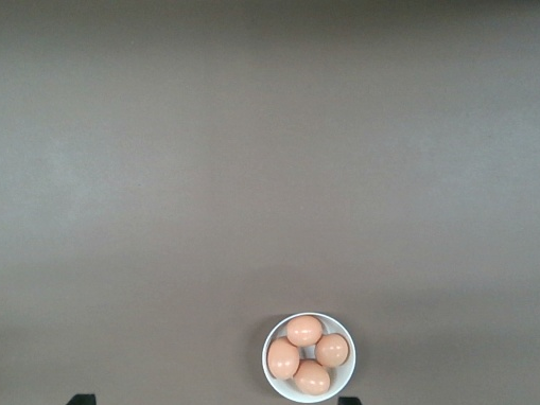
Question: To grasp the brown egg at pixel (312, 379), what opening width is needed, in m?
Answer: 0.044 metres

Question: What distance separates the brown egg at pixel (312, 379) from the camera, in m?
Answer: 0.518 metres

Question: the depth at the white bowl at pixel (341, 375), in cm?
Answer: 53.7 centimetres

